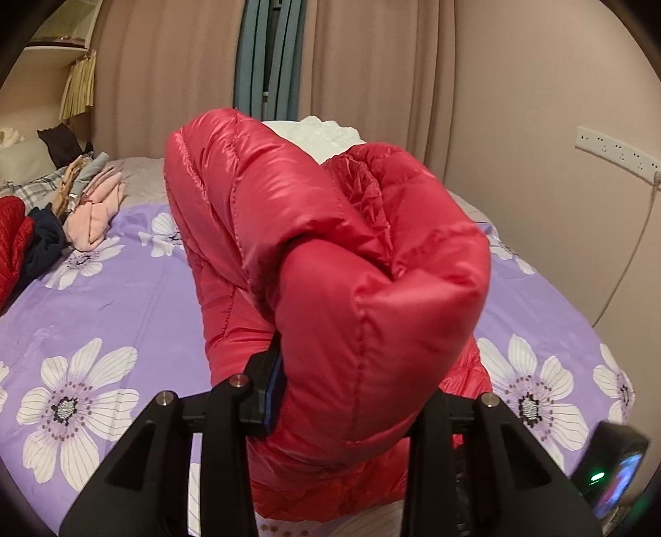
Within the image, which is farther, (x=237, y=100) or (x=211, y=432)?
(x=237, y=100)

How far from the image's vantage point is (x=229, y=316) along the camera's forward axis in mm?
116

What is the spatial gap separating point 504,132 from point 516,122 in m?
0.092

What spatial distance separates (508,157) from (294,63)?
3.573 feet

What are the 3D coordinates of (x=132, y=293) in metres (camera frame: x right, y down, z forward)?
(-0.336, 0.037, 0.336)

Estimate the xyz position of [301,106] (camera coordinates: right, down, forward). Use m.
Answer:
(-0.141, -0.800, 1.047)

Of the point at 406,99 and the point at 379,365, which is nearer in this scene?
the point at 379,365

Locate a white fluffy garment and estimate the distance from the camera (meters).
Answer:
(322, 132), 0.599 meters

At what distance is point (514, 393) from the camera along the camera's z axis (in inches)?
8.83

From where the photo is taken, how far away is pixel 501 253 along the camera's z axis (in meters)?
0.511

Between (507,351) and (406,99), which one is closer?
(507,351)

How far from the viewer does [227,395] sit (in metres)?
0.068

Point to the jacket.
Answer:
(331,289)

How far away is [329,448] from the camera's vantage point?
6.3 centimetres

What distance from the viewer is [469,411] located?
6.8cm

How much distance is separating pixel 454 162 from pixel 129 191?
1.564m

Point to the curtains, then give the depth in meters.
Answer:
[372, 62], 0.958 meters

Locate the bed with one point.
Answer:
(103, 298)

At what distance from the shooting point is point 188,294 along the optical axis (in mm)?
350

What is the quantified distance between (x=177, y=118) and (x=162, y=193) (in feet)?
2.457

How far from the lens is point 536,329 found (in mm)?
313
